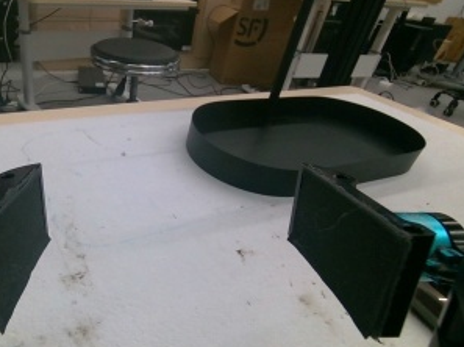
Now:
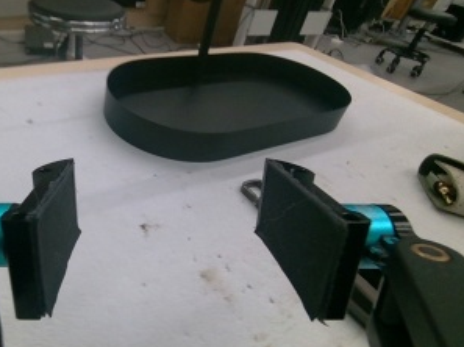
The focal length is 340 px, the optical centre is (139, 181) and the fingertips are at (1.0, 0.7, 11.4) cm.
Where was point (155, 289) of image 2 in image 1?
[259, 308]
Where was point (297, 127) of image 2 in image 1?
[371, 168]
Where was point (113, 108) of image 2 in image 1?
[198, 144]
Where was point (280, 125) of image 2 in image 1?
[357, 166]
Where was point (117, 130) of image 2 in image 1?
[202, 164]
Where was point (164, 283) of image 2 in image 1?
[266, 304]
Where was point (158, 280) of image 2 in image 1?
[260, 300]
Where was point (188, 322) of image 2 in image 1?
[294, 340]
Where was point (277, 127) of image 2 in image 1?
[354, 167]
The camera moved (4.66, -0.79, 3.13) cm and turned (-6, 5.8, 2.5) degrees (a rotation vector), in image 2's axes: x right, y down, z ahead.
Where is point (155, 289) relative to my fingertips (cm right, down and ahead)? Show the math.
Match in image 1: (259, 308)
Lens distortion: small
Without the rotation = (259, 308) rotated by (6, -5.8, -2.5) degrees = (223, 261)
Disparity in x = 223 - 155 = 68 px
Pixels from centre = 223 - 139 = 84 px
Depth = (focal length · move right - pixels from centre · move ahead) / disparity = (340 · 4.66 - 84 · 3.13) / 68 = (1584.4 - 262.92) / 68 = 1321.48 / 68 = 19.4 cm
Right of the camera = (x - centre x) · depth / focal length = (155 - 139) · 19.4 / 340 = 0.9 cm
Down from the camera = (y - centre y) · depth / focal length = (289 - 181) · 19.4 / 340 = 6.2 cm
From the fingertips = (right, down, depth) - fingertips = (0.9, 6.2, 19.4) - (1.0, 0.7, 11.4) = (-0.1, 5.5, 8.0) cm
Is that point where the fingertips would close? no
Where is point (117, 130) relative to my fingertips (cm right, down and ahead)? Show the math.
Match in image 1: (202, 164)
Lens distortion: small
Without the rotation = (202, 164) rotated by (6, -5.8, -2.5) degrees = (166, 126)
Disparity in x = 166 - 117 = 49 px
Pixels from centre = 166 - 139 = 27 px
Depth = (focal length · move right - pixels from centre · move ahead) / disparity = (340 · 4.66 - 27 · 3.13) / 49 = (1584.4 - 84.51) / 49 = 1499.89 / 49 = 30.6 cm
Right of the camera = (x - centre x) · depth / focal length = (117 - 139) · 30.6 / 340 = -2.0 cm
Down from the camera = (y - centre y) · depth / focal length = (130 - 181) · 30.6 / 340 = -4.6 cm
From the fingertips = (right, down, depth) - fingertips = (-2.0, -4.6, 30.6) - (1.0, 0.7, 11.4) = (-3.0, -5.3, 19.2) cm
Is that point where the fingertips would close? no
